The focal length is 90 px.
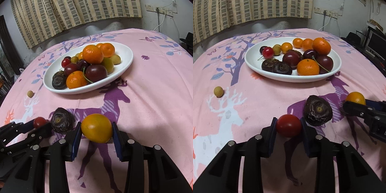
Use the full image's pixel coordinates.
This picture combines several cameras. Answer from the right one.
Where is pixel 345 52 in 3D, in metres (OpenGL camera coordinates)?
(0.243, 0.190, -0.310)

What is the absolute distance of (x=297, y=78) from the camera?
0.457ft

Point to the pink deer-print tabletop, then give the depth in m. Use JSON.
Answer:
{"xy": [259, 95], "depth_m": 0.156}

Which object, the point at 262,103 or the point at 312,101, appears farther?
the point at 262,103

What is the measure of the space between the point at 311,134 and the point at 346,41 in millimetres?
1254

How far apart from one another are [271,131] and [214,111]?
5.24 inches

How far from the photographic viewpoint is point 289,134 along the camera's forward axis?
99 millimetres

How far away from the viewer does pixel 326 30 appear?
854mm

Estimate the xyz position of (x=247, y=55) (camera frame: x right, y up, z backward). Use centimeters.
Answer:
(-10.6, 10.4, -19.6)

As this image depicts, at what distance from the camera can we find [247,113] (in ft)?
0.440

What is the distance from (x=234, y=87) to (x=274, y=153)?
5.94 inches

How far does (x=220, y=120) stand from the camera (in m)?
0.122

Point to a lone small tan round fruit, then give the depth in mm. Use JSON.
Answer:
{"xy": [218, 92], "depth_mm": 146}

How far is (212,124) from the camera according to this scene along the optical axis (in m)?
0.113

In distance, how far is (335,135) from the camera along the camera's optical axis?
4.55 inches

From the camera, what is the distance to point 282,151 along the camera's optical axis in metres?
0.103

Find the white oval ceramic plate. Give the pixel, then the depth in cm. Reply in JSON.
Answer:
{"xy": [254, 62], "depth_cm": 20.6}

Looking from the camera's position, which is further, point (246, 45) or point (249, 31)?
point (249, 31)

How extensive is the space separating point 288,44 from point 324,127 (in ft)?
0.753

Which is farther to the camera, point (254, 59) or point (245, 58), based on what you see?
point (254, 59)

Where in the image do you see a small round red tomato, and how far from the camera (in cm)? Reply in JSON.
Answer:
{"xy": [289, 125], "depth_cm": 9.9}
